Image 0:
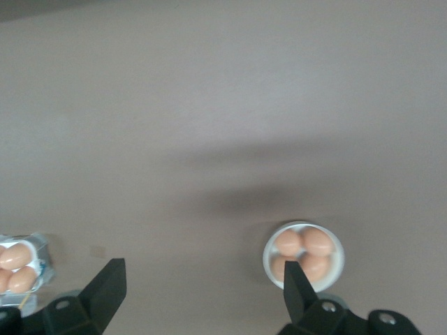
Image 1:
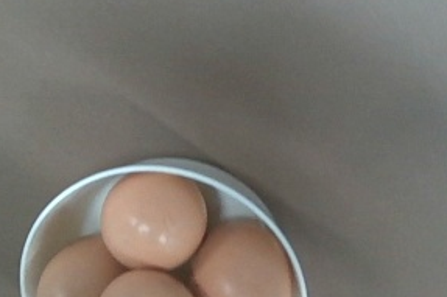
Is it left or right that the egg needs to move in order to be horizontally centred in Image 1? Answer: right
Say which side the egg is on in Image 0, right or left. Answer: right
